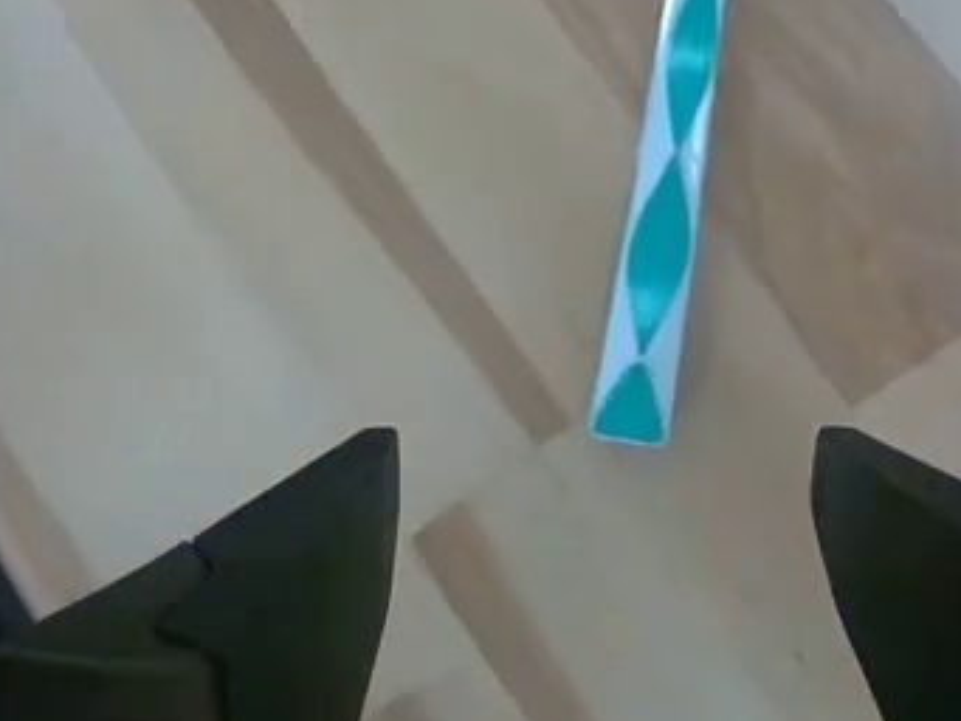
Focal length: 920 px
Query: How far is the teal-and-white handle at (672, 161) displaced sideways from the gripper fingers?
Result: 15 millimetres right
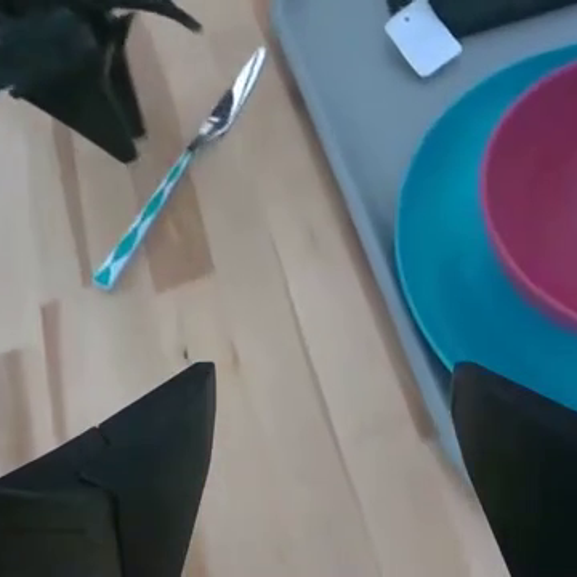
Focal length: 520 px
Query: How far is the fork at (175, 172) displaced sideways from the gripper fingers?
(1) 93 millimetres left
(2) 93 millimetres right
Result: (1) 93 millimetres left
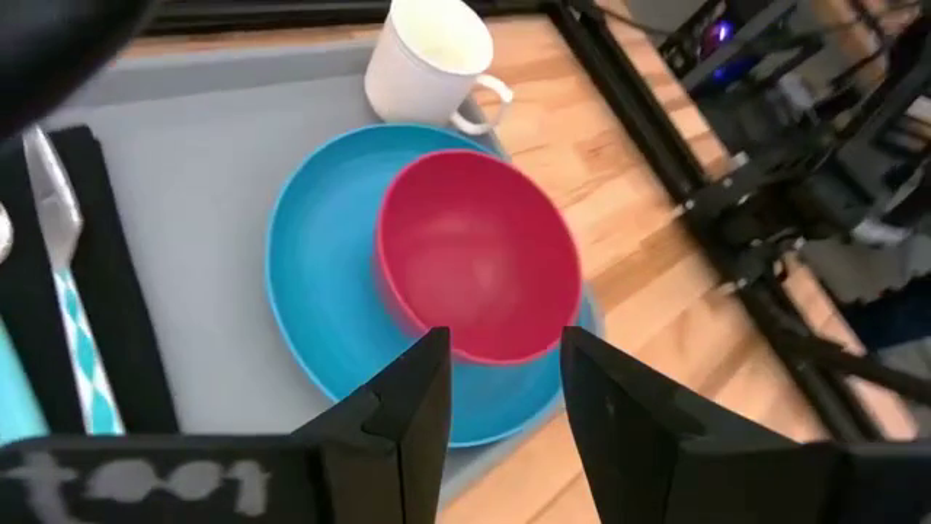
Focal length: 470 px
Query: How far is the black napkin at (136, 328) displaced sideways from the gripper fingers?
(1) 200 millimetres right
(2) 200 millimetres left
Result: (2) 200 millimetres left
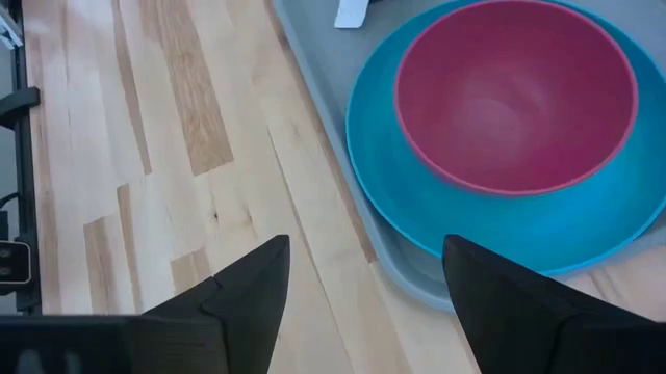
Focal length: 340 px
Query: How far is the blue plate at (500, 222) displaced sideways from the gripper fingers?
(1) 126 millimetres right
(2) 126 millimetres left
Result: (1) 126 millimetres right
